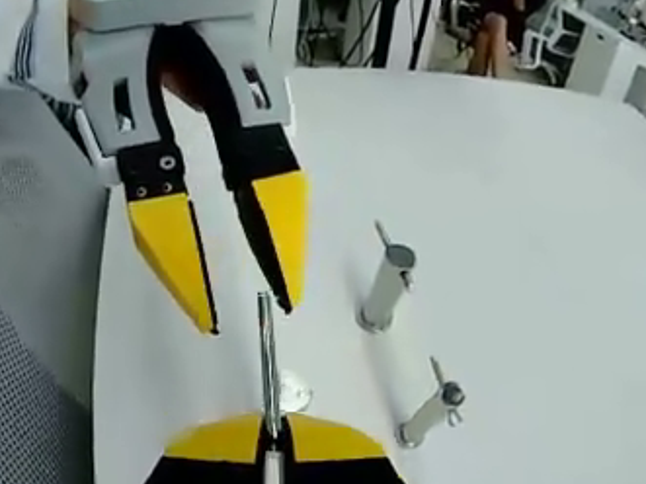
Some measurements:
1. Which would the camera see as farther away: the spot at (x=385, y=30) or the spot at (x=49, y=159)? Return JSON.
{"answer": "spot at (x=385, y=30)"}
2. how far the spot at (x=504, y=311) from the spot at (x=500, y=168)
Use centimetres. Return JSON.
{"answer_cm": 21.3}
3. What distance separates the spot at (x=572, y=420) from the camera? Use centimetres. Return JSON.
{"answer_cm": 23.8}
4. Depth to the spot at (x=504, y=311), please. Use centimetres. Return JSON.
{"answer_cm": 30.0}
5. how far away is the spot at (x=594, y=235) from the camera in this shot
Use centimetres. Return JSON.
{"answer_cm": 39.2}
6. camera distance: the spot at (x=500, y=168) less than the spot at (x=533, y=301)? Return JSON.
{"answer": false}
